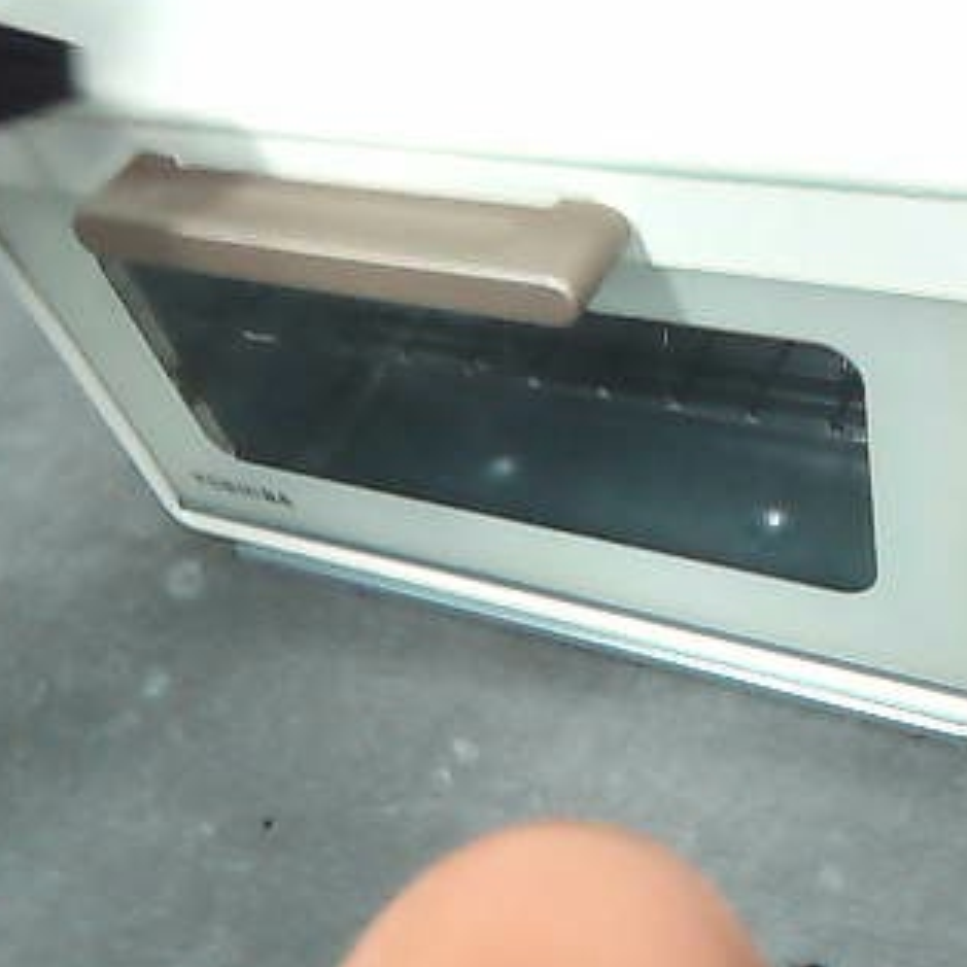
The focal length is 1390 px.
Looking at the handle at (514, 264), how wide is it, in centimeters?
2.4
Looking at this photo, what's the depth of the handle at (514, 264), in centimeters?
28.3
